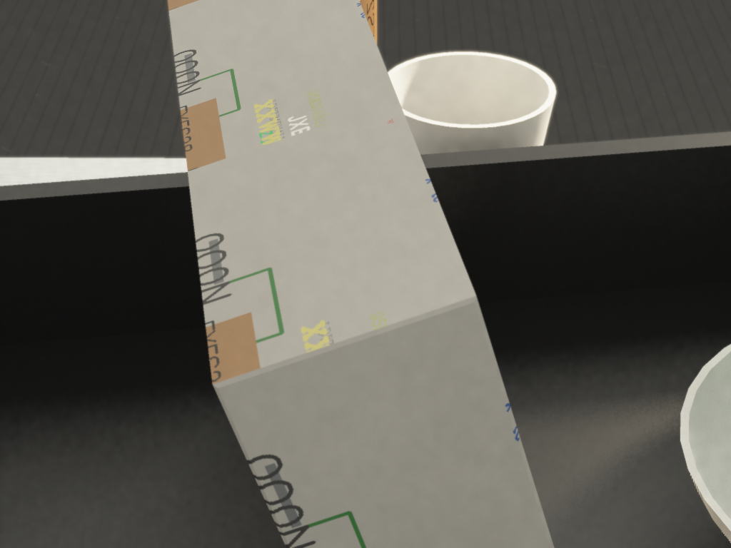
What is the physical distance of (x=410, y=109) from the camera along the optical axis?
0.738 metres

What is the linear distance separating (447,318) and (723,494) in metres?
0.273

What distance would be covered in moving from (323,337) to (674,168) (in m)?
0.392

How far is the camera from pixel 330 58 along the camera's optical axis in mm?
410

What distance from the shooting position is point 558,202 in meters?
0.667

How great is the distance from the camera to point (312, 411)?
0.312 m

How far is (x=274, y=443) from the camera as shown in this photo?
315 mm

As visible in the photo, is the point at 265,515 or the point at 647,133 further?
the point at 647,133

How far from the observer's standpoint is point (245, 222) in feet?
1.159

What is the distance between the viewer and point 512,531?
0.339 meters

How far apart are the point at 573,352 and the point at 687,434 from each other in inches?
4.96

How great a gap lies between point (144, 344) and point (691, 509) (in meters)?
0.245

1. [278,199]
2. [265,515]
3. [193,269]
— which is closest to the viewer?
[278,199]

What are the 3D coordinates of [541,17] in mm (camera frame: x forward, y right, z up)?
(3061, 356, 519)

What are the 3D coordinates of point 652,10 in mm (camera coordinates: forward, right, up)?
(3091, 585, 539)

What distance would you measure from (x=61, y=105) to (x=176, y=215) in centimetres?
215.3

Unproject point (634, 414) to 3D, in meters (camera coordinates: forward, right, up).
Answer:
(0.620, 0.110, -0.057)

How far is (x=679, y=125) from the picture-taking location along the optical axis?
2652 mm

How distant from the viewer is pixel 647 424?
0.614m

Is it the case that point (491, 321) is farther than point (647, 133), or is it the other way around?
point (647, 133)

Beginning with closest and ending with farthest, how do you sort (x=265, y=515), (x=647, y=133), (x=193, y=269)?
1. (x=265, y=515)
2. (x=193, y=269)
3. (x=647, y=133)

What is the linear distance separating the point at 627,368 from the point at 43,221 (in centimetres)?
25.5
